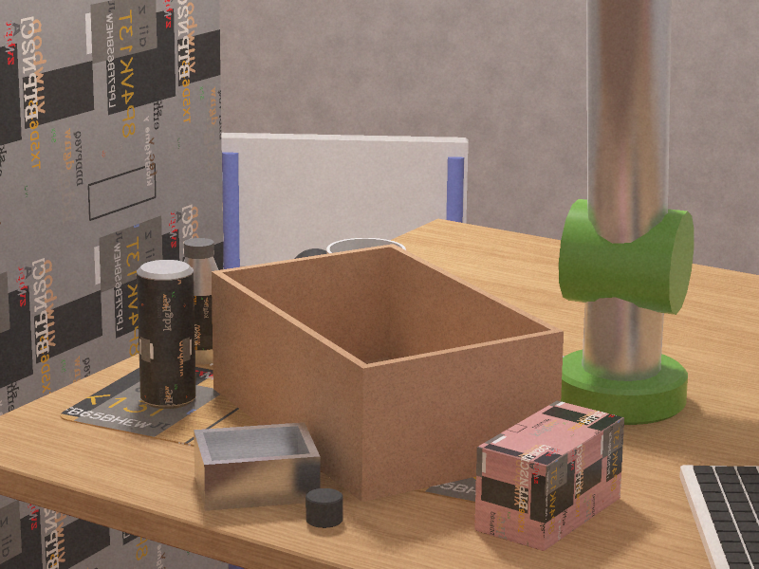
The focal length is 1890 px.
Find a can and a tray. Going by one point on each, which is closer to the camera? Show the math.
Can: at (166, 334), depth ≈ 176.2 cm
Tray: at (255, 466), depth ≈ 156.9 cm
Compare the depths: 156.9 < 176.2
Closer: tray
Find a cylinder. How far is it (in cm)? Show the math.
Pixel: (323, 507)
Opposite edges: (324, 488), (324, 527)
Size in pixels = 527 - 488 = 39 px
Actual size ≈ 3.3 cm
Depth = focal length · actual size / size in pixels = 1890 · 3.3 / 39 = 159.9 cm
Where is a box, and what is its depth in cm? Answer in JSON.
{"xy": [548, 474], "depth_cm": 149.0}
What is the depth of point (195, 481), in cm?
163.4
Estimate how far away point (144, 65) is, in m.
2.432
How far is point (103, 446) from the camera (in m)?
1.706
